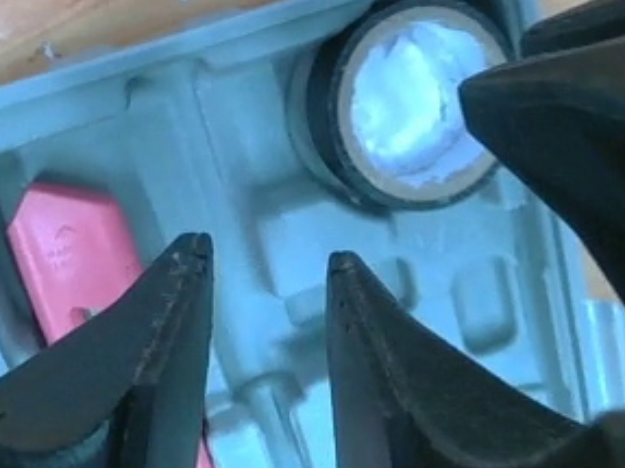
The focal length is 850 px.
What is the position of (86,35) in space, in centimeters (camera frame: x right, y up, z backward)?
(-4.6, 4.0, -16.7)

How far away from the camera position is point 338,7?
157 mm

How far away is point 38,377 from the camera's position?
0.09m

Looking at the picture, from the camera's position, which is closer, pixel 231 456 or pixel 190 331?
pixel 190 331

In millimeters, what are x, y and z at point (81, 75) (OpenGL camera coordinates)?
(-41, 28, -146)

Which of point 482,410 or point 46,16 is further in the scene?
point 46,16

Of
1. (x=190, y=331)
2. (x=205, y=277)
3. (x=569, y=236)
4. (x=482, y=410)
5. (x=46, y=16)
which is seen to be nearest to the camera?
(x=482, y=410)

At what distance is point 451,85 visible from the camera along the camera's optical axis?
0.571 feet

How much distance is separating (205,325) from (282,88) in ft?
0.18

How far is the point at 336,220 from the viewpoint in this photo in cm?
18.0

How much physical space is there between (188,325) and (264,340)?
75mm

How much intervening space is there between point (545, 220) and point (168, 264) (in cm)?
9.4

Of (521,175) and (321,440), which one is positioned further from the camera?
(321,440)

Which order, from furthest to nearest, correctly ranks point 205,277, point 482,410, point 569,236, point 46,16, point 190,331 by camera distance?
point 569,236 → point 46,16 → point 205,277 → point 190,331 → point 482,410

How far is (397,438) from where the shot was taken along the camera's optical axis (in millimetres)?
72

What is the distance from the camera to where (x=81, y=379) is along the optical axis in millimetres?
86

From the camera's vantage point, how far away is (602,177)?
0.376ft

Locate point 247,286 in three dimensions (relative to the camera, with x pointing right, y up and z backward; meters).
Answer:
(-0.015, -0.011, -0.188)

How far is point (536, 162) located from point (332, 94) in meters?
0.04

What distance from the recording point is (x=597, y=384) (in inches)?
7.92

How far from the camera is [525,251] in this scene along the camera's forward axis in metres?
0.20

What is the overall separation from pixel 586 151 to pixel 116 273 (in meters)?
0.10
